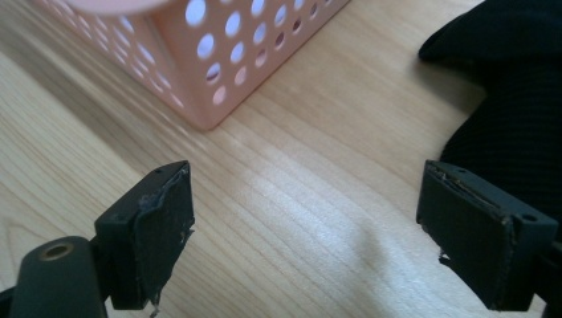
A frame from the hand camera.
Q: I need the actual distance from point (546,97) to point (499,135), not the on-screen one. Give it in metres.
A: Around 0.022 m, point to point.
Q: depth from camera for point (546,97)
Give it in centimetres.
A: I'd say 11.6 cm.
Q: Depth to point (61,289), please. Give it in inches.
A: The depth is 2.0 in.
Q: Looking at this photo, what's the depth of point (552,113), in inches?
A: I'd estimate 4.5 in.
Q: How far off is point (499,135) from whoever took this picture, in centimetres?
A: 12.3 cm, roughly.
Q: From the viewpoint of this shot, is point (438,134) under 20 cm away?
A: yes
